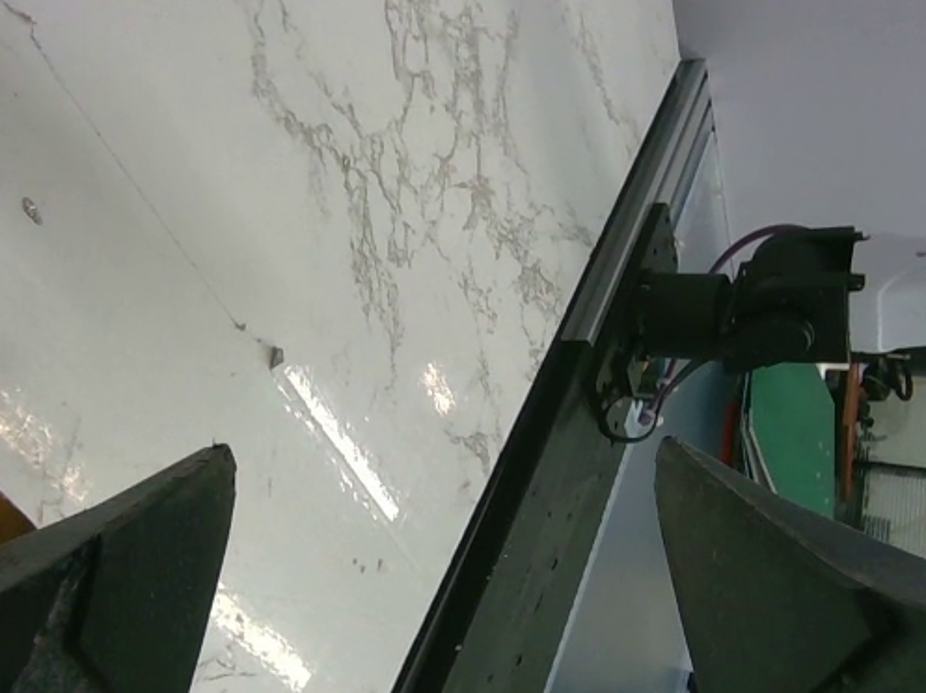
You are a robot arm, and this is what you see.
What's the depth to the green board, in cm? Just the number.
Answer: 84.2
